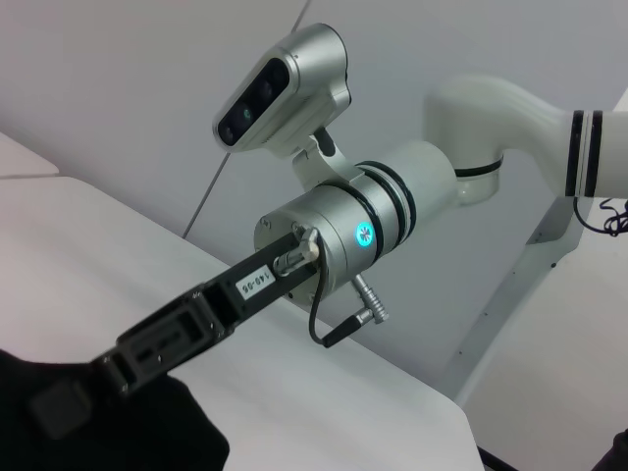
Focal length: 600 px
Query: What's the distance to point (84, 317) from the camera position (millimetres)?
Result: Maybe 458 millimetres.
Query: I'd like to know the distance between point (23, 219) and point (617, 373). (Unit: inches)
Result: roughly 88.5 inches
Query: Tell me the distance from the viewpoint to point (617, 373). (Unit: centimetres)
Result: Looks like 223.1 centimetres.
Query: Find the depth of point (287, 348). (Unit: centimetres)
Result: Around 61.3 centimetres.
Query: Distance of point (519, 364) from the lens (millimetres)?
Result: About 2296 millimetres from the camera.
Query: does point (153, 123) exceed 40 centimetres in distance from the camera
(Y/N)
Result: Y
